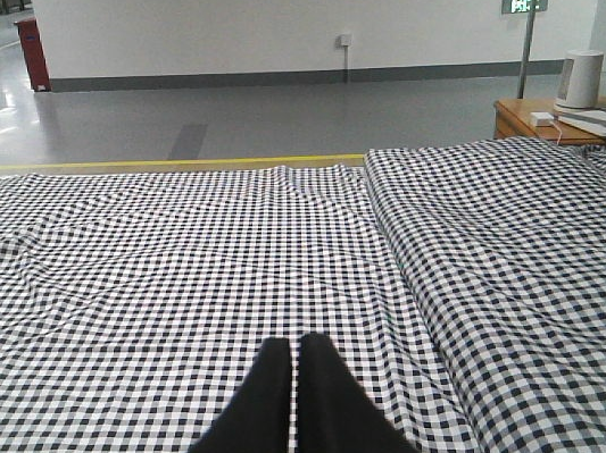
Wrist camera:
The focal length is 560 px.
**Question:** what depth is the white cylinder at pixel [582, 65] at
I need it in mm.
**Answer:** Somewhere near 1859 mm.

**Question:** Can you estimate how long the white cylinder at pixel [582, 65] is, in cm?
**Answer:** Around 18.4 cm, longest side.

